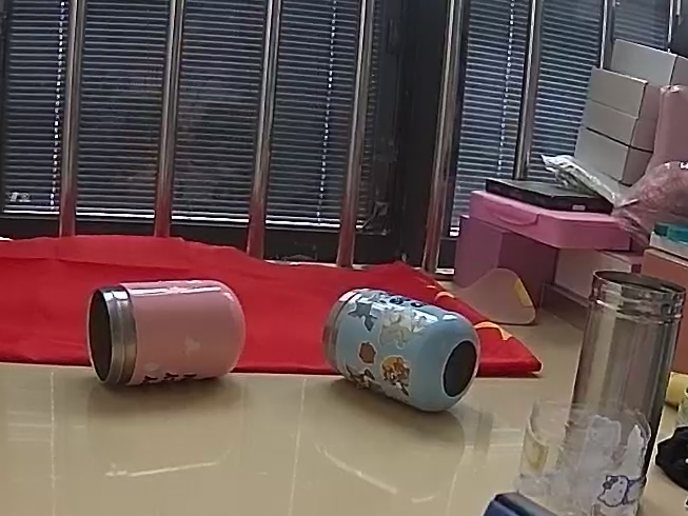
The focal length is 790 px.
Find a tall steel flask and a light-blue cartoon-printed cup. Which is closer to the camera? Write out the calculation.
Tall steel flask: pixel (632, 329), depth ≈ 43.2 cm
Light-blue cartoon-printed cup: pixel (397, 348), depth ≈ 59.5 cm
Depths: 43.2 < 59.5
Closer to the camera: tall steel flask
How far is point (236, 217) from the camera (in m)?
1.110
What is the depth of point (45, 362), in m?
0.662
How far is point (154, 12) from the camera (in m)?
1.023
